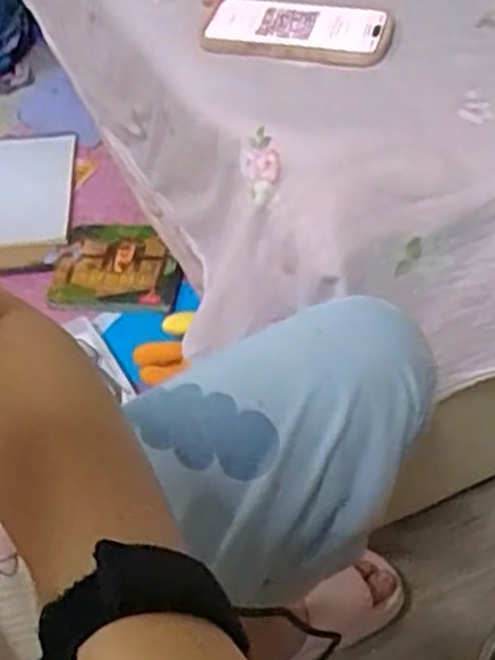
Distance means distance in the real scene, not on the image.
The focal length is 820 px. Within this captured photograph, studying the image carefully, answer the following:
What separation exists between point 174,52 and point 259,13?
81mm

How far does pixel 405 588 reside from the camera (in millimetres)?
915

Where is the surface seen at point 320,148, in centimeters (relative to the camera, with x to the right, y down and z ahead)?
(5.6, -13.5, 64.6)

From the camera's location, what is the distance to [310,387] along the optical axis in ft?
1.582

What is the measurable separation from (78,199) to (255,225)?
826mm

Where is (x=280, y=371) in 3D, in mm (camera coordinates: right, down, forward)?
(20, 26, 487)

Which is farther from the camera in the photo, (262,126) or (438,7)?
(438,7)

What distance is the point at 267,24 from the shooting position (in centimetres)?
74.8

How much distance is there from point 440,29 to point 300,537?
48.9 cm

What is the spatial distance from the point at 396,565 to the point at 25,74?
1.176 metres

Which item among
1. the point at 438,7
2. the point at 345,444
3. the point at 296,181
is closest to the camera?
the point at 345,444

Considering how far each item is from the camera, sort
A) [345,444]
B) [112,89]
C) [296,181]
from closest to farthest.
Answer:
[345,444] < [296,181] < [112,89]

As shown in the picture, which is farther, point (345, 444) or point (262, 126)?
point (262, 126)

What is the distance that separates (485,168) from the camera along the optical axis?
645mm

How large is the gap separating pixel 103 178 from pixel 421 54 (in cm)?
79.3

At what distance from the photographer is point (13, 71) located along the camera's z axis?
5.427 feet

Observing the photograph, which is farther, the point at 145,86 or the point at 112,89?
the point at 112,89

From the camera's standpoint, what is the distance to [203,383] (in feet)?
1.636

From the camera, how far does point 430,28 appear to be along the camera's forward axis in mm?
764

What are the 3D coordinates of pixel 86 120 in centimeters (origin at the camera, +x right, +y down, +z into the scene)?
(-27.9, -35.7, 149.7)

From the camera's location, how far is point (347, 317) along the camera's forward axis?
1.662 feet

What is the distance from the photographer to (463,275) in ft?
2.214

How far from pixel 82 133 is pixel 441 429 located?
0.914m
